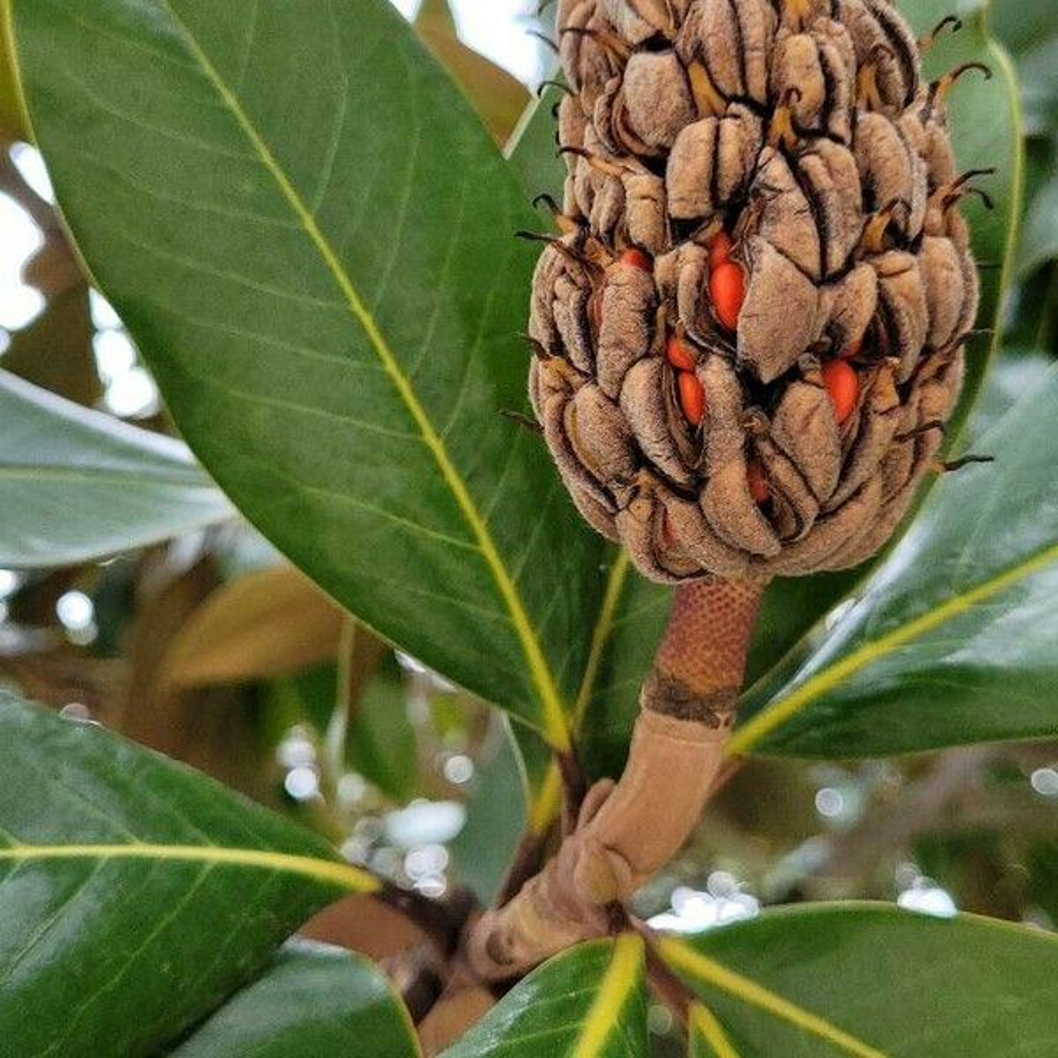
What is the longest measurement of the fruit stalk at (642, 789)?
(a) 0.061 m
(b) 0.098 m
a
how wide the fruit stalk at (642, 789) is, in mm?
13 mm
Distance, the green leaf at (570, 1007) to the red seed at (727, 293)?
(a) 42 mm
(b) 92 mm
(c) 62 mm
b
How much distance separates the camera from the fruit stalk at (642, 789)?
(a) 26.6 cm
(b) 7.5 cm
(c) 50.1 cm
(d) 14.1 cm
a
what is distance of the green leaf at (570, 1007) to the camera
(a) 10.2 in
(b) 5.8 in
a
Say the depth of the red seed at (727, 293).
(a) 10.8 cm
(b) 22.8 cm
b
